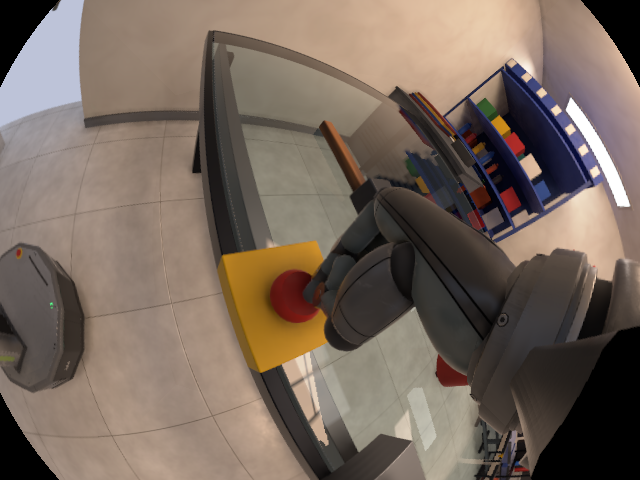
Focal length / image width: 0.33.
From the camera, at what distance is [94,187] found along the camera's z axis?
0.688m

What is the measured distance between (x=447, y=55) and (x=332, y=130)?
213.0cm

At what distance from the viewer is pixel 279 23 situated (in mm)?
814

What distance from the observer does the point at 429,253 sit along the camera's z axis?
72 millimetres

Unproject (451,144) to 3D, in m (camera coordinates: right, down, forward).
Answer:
(1.213, -0.881, 1.574)

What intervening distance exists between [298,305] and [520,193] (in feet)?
14.431

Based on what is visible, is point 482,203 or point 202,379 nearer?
point 202,379

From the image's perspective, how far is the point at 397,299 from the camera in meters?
0.083

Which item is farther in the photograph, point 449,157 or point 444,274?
point 449,157

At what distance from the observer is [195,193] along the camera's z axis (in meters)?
1.062

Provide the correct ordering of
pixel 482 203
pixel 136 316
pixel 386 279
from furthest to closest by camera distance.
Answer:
1. pixel 482 203
2. pixel 136 316
3. pixel 386 279

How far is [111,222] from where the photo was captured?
0.716m

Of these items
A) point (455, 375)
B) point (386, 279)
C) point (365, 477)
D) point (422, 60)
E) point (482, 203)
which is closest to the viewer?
point (386, 279)

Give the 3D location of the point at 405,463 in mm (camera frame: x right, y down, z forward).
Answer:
(108, 282, 146)

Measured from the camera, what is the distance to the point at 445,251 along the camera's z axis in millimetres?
67

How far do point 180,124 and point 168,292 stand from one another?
1.200 meters

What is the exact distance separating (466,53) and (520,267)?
2.659 metres

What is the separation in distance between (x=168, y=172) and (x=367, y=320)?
137.2cm

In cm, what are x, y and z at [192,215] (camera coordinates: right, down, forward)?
(-68.7, -13.2, 100.5)

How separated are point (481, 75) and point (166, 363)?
12.327 feet

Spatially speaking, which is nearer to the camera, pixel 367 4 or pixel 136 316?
pixel 136 316

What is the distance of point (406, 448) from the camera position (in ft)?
0.521

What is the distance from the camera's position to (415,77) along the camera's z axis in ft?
4.997
